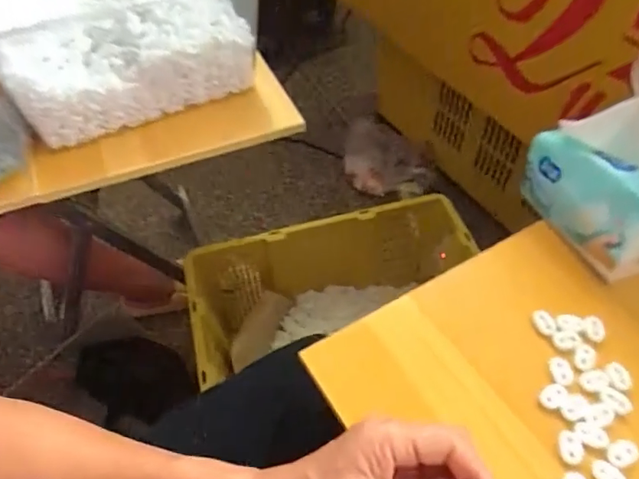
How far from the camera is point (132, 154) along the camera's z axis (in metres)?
0.556

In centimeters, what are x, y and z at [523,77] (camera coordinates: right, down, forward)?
(35.6, -28.0, 89.3)

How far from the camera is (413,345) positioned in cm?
40.7

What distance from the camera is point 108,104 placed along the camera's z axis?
56.3 cm

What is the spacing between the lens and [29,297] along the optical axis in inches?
41.43

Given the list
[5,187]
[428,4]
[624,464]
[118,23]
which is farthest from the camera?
[428,4]

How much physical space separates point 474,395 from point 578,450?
0.080 metres

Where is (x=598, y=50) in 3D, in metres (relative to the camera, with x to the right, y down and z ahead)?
(0.413, -0.277, 0.758)

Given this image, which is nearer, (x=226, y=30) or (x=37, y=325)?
(x=226, y=30)

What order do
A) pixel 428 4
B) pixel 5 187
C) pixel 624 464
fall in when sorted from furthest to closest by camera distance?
1. pixel 428 4
2. pixel 5 187
3. pixel 624 464

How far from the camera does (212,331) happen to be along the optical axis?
900mm

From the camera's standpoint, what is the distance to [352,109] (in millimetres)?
1231

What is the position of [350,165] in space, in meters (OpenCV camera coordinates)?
(0.080, -0.185, 1.296)

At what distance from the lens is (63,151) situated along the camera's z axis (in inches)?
22.18

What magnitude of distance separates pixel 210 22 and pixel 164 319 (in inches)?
25.51

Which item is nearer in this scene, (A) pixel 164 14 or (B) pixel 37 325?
(A) pixel 164 14

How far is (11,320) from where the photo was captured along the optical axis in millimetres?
1069

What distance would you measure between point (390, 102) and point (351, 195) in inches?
10.01

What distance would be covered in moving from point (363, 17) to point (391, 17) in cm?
6.9

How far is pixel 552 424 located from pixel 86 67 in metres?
0.567

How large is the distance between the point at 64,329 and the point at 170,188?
1.257ft

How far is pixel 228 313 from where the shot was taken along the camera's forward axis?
902 millimetres

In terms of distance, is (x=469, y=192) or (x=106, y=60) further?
(x=469, y=192)
